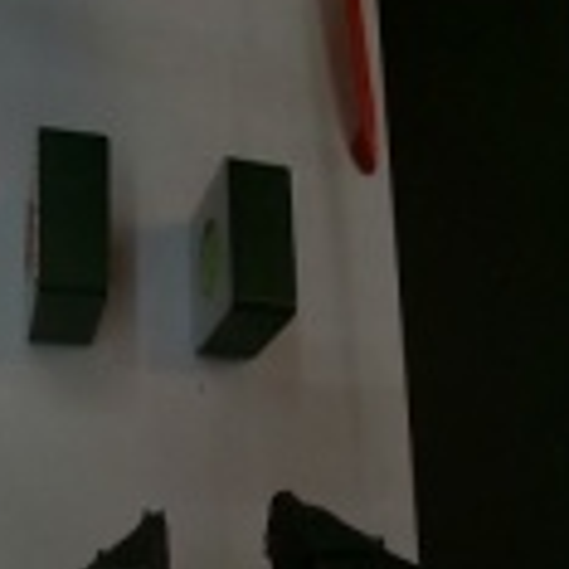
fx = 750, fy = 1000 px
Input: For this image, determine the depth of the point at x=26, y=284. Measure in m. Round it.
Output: 0.21
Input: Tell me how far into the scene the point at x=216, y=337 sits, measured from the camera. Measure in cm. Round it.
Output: 22
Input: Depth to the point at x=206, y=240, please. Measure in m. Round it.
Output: 0.22
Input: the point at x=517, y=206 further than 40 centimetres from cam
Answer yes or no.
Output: No
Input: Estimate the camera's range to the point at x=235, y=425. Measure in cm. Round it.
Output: 23
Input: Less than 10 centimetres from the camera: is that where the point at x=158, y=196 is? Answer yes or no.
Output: No
